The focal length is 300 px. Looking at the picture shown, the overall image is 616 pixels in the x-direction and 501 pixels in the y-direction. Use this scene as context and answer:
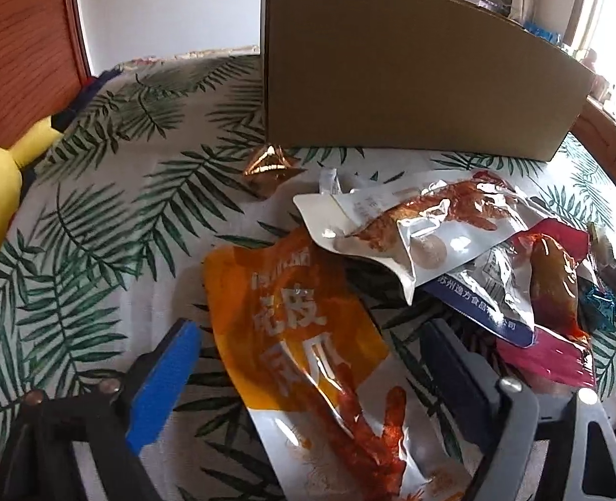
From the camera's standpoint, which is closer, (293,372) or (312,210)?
(293,372)

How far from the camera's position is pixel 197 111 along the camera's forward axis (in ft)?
0.759

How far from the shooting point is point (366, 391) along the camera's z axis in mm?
102

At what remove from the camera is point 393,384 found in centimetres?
10.1

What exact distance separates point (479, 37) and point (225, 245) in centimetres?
20.2

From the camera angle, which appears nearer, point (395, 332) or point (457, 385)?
point (457, 385)

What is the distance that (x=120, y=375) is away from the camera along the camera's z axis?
0.108 metres

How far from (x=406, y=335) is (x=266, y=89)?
158 mm

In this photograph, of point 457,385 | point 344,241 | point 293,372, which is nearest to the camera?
point 457,385

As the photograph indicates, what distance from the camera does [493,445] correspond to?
0.162 feet

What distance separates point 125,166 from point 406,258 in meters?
0.196

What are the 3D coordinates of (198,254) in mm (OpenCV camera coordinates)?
(-56, 2, 149)

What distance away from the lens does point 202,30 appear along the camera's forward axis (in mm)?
1467

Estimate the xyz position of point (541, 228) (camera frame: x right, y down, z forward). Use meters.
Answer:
(0.145, -0.012, 0.147)

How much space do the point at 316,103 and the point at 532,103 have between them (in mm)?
186

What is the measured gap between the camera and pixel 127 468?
0.141 feet

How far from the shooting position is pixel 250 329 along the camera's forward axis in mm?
113

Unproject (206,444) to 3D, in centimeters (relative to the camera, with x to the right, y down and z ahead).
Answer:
(-4.0, 7.7, 9.7)

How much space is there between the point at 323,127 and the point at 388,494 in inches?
8.02

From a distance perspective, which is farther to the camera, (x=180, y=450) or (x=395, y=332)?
(x=395, y=332)

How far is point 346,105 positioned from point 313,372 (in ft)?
0.523

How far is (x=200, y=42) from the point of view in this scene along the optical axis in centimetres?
153.6

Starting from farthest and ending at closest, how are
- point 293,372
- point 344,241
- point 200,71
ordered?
point 200,71, point 344,241, point 293,372
